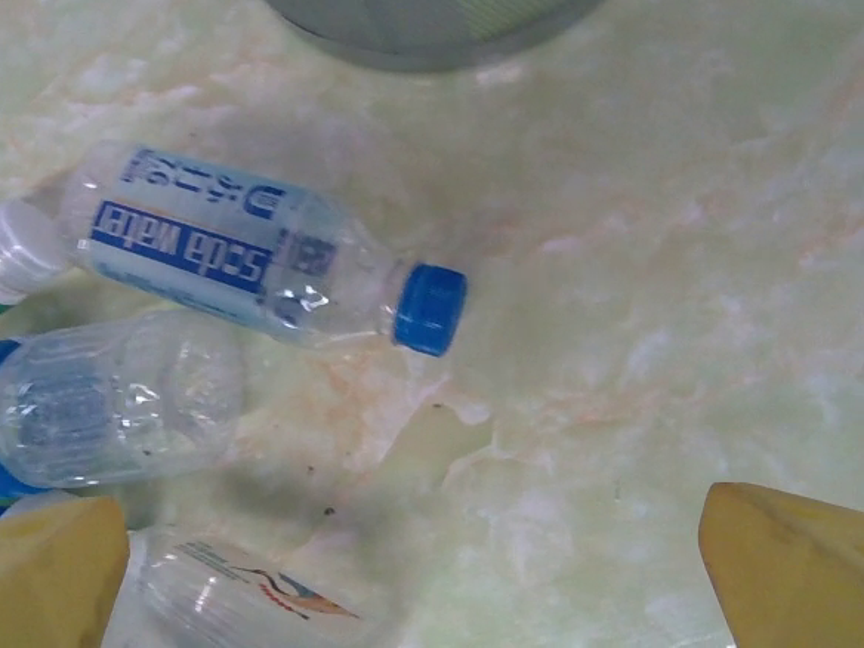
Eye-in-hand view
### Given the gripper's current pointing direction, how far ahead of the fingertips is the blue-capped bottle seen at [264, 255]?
12.0 centimeters

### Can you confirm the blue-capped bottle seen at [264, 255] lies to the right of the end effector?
no

